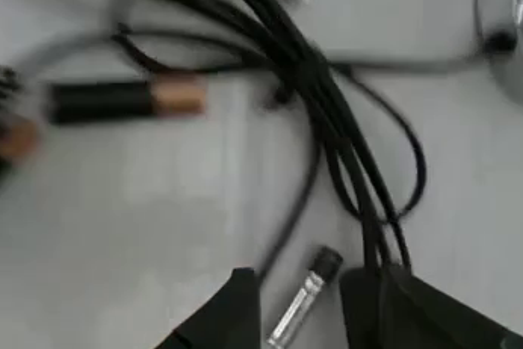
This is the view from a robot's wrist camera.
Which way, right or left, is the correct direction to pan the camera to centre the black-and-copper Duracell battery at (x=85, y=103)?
left
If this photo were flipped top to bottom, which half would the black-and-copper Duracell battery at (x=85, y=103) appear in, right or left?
left
